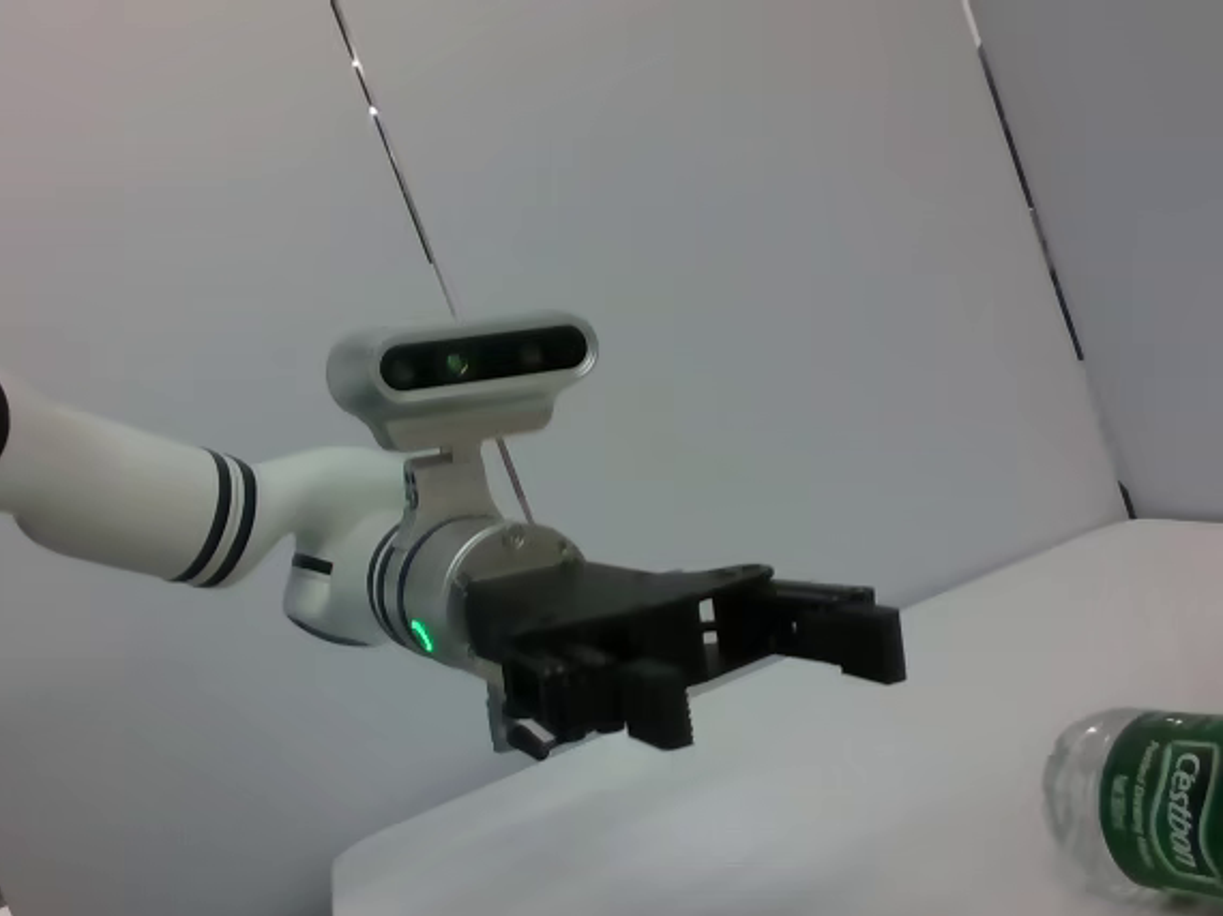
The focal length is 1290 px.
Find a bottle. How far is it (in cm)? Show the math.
Pixel: (1133, 803)
Endpoints: (1132, 708), (1132, 897)
Size in the image = 897 - 708 = 189 px
Actual size: about 6.4 cm
Distance from the camera = focal length * actual size / size in the image = 1290 * 6.4 / 189 = 43.7 cm
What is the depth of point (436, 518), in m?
0.515
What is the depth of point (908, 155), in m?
0.889
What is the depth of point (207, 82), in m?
0.815
